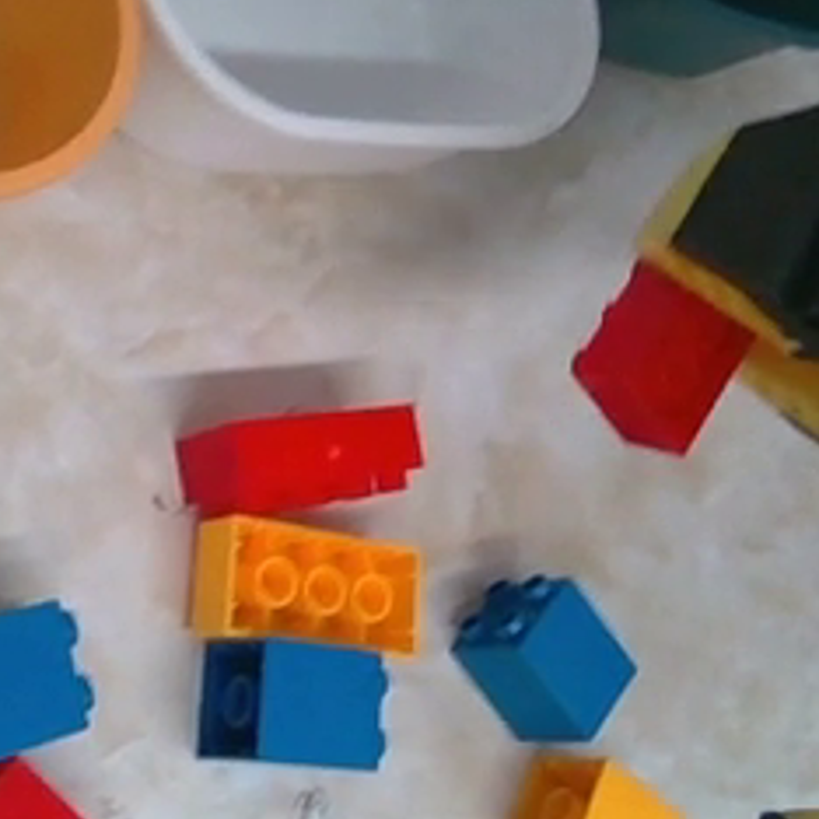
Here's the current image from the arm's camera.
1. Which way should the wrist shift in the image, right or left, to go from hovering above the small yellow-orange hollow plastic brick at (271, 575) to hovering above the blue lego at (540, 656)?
Right
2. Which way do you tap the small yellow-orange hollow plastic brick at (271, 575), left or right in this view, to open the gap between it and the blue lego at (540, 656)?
Left
